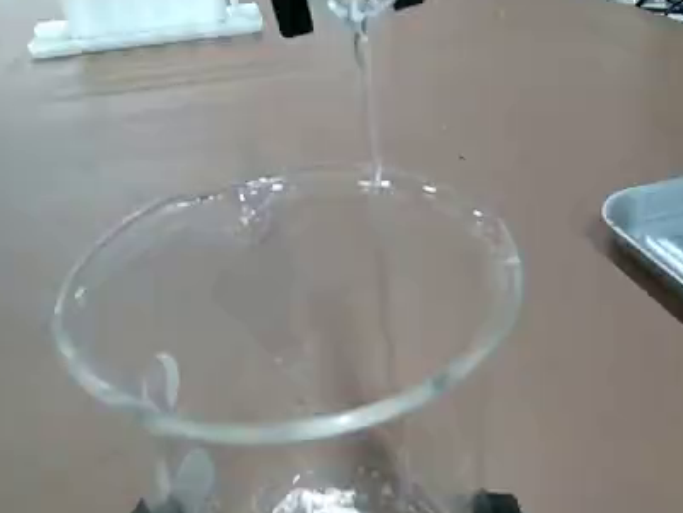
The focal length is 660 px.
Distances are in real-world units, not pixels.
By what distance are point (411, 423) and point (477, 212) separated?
13.0 centimetres

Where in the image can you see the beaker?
(292, 379)

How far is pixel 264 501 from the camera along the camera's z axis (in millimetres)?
175

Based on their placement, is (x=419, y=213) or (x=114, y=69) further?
(x=114, y=69)

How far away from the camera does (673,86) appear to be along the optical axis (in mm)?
452

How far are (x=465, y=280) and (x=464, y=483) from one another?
0.11 m

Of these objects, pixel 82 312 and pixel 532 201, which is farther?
pixel 532 201

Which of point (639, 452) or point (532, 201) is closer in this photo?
point (639, 452)

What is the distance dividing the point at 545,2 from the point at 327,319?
1.930ft

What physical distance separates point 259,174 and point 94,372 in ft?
0.77

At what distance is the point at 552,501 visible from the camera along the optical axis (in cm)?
18.1

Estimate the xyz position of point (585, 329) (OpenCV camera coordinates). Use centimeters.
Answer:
(9.1, 2.8, 24.3)

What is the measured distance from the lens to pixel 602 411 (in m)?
0.21

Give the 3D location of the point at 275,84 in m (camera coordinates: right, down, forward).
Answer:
(-0.051, -0.134, 0.524)

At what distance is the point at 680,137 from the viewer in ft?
1.25

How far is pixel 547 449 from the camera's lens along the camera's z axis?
0.20 m

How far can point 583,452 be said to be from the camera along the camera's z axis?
195mm

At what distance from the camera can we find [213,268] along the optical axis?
0.17 metres
